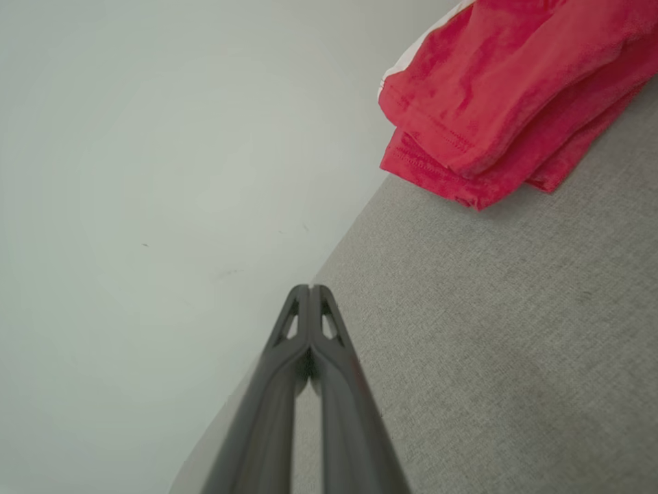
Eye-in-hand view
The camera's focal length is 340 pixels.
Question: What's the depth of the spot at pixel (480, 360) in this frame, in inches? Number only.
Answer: 7.3

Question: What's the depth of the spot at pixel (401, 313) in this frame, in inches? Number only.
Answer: 10.3

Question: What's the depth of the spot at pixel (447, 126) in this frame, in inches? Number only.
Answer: 8.8

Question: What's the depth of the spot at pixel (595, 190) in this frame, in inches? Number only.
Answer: 7.0

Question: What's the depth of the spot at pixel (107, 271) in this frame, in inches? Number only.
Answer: 25.7

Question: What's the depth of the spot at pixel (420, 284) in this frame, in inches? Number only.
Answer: 10.2

